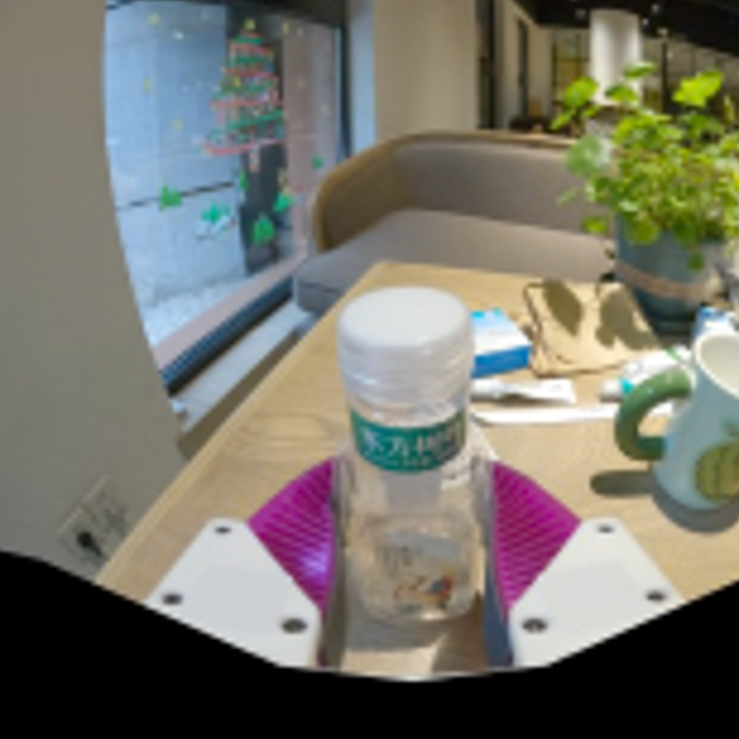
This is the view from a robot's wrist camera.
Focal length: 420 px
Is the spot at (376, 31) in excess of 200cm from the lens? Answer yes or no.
no
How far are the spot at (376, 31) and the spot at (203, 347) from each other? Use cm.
138.8cm
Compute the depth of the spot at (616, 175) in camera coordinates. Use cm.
33.4cm
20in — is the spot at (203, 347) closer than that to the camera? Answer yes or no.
no
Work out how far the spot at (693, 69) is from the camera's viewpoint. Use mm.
3213mm
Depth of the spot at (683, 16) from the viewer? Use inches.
104.6in
